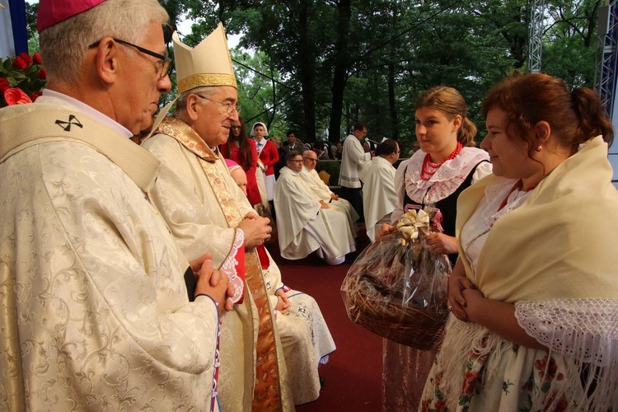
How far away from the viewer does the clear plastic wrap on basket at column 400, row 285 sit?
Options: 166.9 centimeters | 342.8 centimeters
166.9 centimeters
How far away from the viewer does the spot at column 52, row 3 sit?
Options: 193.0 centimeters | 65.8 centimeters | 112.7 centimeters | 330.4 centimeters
112.7 centimeters
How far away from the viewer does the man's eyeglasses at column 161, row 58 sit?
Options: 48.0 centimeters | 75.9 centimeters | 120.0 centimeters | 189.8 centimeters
120.0 centimeters
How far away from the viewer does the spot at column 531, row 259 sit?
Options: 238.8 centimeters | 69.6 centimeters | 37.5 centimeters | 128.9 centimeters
128.9 centimeters
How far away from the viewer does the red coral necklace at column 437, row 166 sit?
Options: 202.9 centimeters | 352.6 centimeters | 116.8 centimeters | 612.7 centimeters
202.9 centimeters
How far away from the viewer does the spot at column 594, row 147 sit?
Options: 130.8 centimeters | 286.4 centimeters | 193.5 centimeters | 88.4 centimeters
130.8 centimeters
